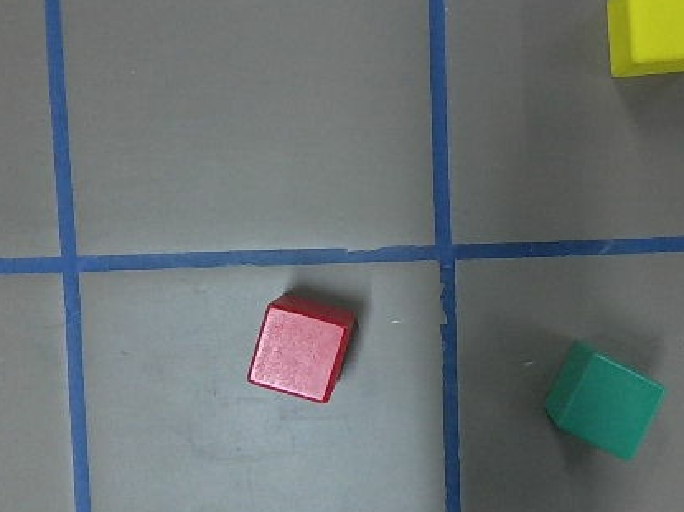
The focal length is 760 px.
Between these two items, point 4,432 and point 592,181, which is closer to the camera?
point 592,181

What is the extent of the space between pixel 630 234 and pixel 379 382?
18.7 centimetres

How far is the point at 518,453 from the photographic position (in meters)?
0.487

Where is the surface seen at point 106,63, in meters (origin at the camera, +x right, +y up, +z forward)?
(-0.146, 0.120, 0.495)

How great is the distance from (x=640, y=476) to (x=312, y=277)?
0.250 metres

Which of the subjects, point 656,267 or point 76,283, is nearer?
point 656,267

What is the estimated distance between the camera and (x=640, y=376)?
430mm

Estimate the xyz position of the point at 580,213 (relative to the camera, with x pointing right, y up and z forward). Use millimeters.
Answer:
(152, 27, 475)

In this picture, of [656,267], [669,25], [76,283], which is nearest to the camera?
[669,25]

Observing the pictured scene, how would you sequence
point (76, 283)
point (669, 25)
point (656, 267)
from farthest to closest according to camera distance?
point (76, 283)
point (656, 267)
point (669, 25)

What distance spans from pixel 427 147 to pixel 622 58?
0.128 meters

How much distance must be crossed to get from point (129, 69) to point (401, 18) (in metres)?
0.173

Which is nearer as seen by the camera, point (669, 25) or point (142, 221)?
point (669, 25)

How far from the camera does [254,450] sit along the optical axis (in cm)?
50.2

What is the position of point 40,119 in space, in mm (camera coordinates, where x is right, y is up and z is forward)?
(-188, 86, 500)

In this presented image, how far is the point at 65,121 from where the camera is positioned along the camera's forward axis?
1.636 feet

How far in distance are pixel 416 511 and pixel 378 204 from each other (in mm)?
201

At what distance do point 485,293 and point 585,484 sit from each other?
0.466 ft

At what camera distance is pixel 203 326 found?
50.0cm

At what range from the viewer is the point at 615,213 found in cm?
47.4

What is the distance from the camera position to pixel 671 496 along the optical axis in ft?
1.576

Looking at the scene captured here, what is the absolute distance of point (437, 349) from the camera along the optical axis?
0.488m

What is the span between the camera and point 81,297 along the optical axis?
505 millimetres
